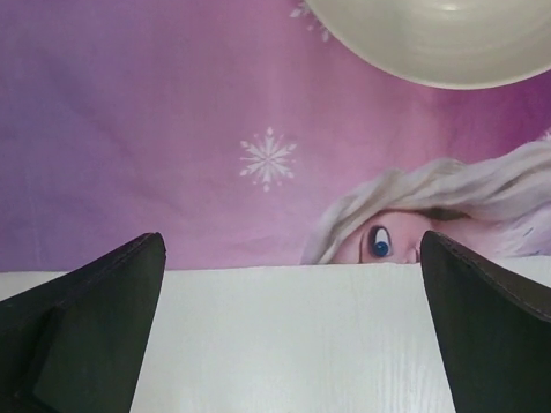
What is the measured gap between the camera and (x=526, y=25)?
22.8 centimetres

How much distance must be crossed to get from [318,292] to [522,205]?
13.8cm

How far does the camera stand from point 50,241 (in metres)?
0.27

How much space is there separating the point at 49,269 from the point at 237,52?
0.17 m

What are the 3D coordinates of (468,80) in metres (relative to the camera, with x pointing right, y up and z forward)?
(0.098, 0.064, 0.223)

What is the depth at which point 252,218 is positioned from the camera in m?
0.27

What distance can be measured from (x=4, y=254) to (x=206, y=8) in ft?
0.60

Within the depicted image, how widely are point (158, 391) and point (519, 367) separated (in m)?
0.28

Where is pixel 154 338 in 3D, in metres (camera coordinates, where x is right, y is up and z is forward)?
(-0.078, -0.085, 0.296)

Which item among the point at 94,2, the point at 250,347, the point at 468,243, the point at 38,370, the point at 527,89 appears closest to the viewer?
the point at 38,370

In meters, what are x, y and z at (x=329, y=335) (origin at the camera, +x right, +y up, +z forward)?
(0.036, -0.085, 0.302)

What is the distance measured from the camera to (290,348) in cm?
30.5

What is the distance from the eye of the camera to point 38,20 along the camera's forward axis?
0.736 ft

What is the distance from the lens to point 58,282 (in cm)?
10.2

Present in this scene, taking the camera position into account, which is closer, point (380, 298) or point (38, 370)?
point (38, 370)

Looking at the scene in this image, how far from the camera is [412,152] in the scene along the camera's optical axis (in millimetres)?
259

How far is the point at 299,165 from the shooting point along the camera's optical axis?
10.17 inches

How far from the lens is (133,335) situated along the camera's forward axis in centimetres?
12.4

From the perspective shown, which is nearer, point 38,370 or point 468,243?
point 38,370

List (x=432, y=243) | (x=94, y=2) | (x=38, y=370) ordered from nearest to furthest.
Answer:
(x=38, y=370), (x=432, y=243), (x=94, y=2)

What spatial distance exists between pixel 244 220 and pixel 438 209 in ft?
0.39

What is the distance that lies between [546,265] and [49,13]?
1.081ft

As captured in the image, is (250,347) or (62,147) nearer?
(62,147)
